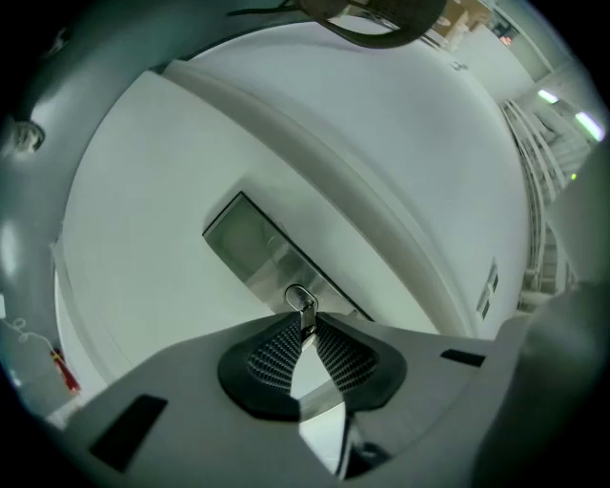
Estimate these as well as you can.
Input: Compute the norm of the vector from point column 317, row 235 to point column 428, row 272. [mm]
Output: About 218 mm.
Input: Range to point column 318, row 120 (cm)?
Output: About 21.1 cm.
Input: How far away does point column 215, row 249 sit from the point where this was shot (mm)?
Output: About 141 mm.
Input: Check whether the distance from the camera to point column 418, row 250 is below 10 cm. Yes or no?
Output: No.
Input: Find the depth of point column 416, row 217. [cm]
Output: About 22.6 cm.
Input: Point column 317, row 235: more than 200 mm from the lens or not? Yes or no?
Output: No.
